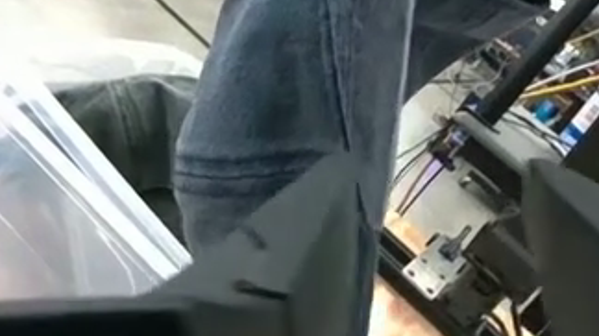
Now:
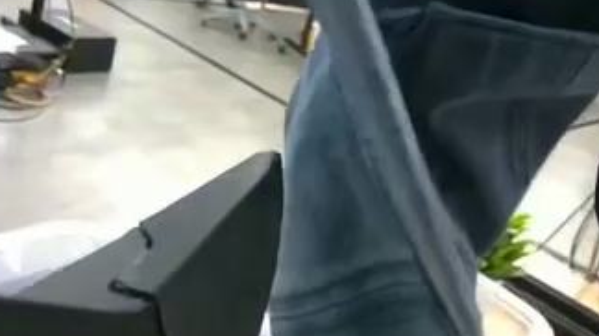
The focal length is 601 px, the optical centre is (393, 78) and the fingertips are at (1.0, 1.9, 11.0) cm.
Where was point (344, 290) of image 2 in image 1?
[267, 165]
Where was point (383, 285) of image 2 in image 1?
[299, 168]
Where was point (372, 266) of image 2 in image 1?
[298, 151]
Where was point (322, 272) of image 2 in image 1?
[251, 146]
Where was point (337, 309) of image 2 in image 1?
[255, 179]
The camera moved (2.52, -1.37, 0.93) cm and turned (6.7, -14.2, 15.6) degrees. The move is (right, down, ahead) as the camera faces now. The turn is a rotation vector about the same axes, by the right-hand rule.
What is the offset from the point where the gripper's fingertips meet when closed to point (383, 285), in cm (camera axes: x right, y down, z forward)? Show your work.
In image 1: (299, 168)
Lens distortion: small
Corrected for the turn = (299, 168) rotated by (-6.7, 14.2, -15.6) degrees = (485, 243)
Parallax in x = 485 - 383 = 102 px
Pixels from centre = 485 - 393 = 92 px
Depth = (focal length * move right - pixels from centre * move ahead) / parallax = (601 * 2.52 - 92 * 0.93) / 102 = (1514.52 - 85.56) / 102 = 1428.96 / 102 = 14.0 cm
Right of the camera = (x - centre x) * depth / focal length = (383 - 393) * 14.0 / 601 = -0.2 cm
Down from the camera = (y - centre y) * depth / focal length = (285 - 78) * 14.0 / 601 = 4.8 cm
From the fingertips = (right, down, depth) - fingertips = (-0.2, 4.8, 14.0) - (1.0, 1.9, 11.0) = (-1.2, 2.9, 3.0) cm
Between the fingers? no
